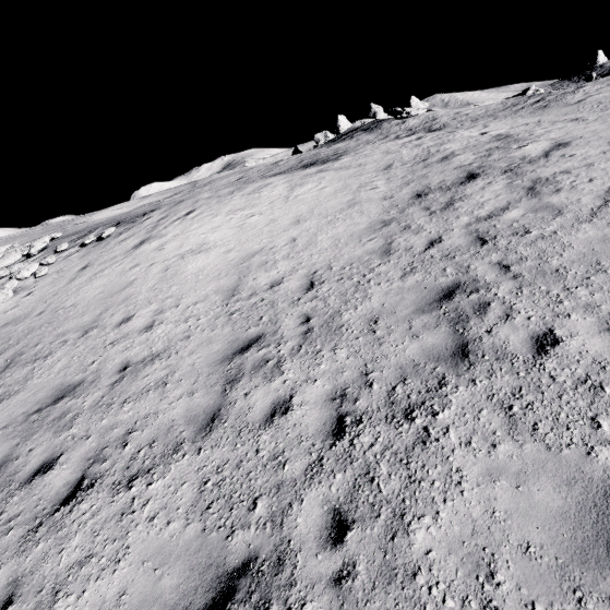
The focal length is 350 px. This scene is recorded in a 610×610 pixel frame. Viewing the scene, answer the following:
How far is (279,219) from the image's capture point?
41.1 ft

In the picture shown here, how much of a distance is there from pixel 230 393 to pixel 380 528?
3283 mm

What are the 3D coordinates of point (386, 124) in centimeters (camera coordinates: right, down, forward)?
(860, -1896, 3760)

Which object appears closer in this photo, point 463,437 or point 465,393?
point 463,437

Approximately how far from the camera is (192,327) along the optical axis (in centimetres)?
821

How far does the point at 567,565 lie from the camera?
9.95ft

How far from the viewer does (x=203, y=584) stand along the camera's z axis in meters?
3.67

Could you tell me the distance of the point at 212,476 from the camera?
15.6ft

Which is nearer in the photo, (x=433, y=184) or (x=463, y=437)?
(x=463, y=437)

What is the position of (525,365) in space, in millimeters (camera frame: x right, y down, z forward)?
(3100, 850, 4951)

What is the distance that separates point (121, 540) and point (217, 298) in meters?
5.69

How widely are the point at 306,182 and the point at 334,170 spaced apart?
1902 millimetres

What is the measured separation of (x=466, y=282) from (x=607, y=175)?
6.33m

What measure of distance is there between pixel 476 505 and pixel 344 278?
5.52 metres

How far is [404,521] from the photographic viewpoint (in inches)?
145

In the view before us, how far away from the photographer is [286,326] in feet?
23.9

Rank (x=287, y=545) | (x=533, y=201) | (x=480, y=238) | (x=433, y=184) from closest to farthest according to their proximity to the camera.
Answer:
(x=287, y=545) < (x=480, y=238) < (x=533, y=201) < (x=433, y=184)

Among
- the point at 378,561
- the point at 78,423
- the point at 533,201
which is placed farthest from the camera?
the point at 533,201

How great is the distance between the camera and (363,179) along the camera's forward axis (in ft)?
47.7

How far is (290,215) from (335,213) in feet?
5.58

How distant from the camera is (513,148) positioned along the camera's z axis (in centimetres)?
1461

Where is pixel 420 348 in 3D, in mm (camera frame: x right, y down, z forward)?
(1902, 725, 5774)

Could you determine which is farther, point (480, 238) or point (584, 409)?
point (480, 238)
